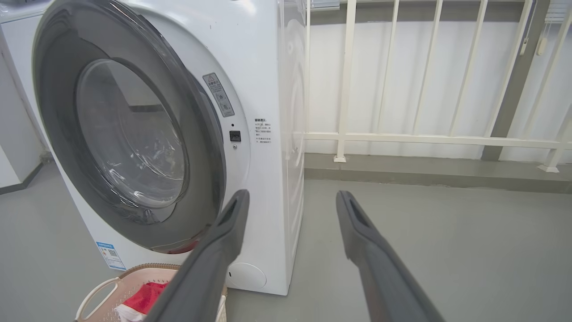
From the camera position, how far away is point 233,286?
2.051 ft

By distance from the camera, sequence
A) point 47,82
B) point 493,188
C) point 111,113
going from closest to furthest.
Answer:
point 47,82 → point 111,113 → point 493,188

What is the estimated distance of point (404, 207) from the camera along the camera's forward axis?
100.9 centimetres

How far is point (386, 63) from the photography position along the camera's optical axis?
3.739ft

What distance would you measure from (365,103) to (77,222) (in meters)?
1.592

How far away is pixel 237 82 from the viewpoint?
382mm

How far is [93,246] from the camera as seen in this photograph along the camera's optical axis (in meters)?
0.846

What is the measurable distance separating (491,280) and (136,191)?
1.043m

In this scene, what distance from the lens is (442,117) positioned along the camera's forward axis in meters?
1.221

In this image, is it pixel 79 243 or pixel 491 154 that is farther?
pixel 491 154

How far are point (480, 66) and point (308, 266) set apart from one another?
1370mm

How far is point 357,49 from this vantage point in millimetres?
1172

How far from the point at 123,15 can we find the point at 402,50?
4.140 feet

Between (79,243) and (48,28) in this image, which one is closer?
(48,28)

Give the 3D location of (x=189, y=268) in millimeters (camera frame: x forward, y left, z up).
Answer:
(67, 29, -28)

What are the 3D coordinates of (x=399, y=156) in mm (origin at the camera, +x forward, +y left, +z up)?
(1393, -731, 137)

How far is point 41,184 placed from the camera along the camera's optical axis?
1370mm

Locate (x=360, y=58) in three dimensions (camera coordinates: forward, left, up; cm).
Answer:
(118.7, -41.6, 65.1)

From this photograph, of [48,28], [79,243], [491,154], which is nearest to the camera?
[48,28]

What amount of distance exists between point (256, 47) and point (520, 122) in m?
1.623

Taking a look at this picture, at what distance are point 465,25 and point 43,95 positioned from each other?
1.624 meters

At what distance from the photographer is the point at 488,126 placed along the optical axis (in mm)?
1221

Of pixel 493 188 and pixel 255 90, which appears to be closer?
pixel 255 90
